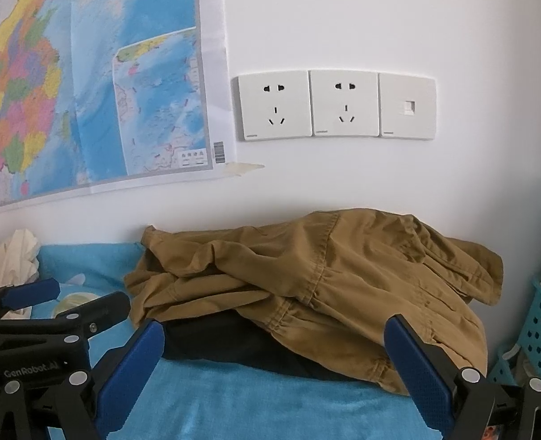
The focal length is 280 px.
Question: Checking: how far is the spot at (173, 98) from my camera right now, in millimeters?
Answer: 364

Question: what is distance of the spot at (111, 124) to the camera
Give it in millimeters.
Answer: 378

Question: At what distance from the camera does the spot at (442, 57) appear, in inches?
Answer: 12.0

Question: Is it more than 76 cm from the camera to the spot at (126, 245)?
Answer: No

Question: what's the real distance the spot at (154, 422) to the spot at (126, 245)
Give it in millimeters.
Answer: 320

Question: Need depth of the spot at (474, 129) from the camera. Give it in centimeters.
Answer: 34.6

